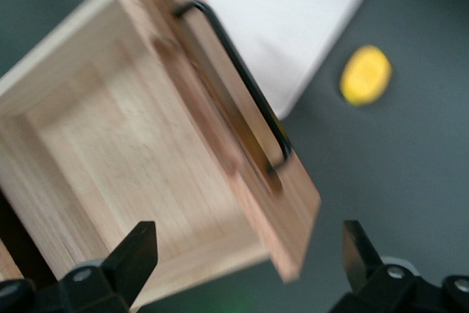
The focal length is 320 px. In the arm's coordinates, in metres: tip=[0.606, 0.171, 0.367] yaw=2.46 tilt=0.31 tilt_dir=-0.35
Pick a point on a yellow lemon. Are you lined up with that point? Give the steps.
Yellow lemon: at (366, 72)
Spot straight below the gripper: (291, 156)
Error right in the image ~ 0.058 m
Error up in the image ~ 0.044 m
Image right, in the arm's axes = (cos(yaw), sin(yaw)) = (cos(2.46), sin(2.46)) = (-0.777, 0.630)
Image up, in the arm's axes = (-sin(yaw), cos(yaw)) = (-0.630, -0.777)
Move = error right * image right + error up * image up = 0.058 * (-0.777, 0.630) + 0.044 * (-0.630, -0.777) = (-0.073, 0.002) m
Target = tip + move = (0.606, 0.171) + (-0.073, 0.002) = (0.533, 0.173) m
Distance to move = sqrt((-0.073)**2 + 0.002**2) = 0.073 m
Lined up (within 0.02 m)? 0.073 >= 0.02, so no
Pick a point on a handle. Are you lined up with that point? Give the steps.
Handle: at (274, 123)
Spot straight below the gripper: (291, 156)
Error right in the image ~ -0.013 m
Error up in the image ~ 0.026 m
Image right, in the arm's axes = (cos(yaw), sin(yaw)) = (cos(2.46), sin(2.46)) = (-0.777, 0.630)
Image up, in the arm's axes = (-sin(yaw), cos(yaw)) = (-0.630, -0.777)
Move = error right * image right + error up * image up = -0.013 * (-0.777, 0.630) + 0.026 * (-0.630, -0.777) = (-0.006, -0.028) m
Target = tip + move = (0.606, 0.171) + (-0.006, -0.028) = (0.600, 0.143) m
Distance to move = sqrt((-0.006)**2 + (-0.028)**2) = 0.029 m
Lined up (within 0.02 m)? 0.029 >= 0.02, so no
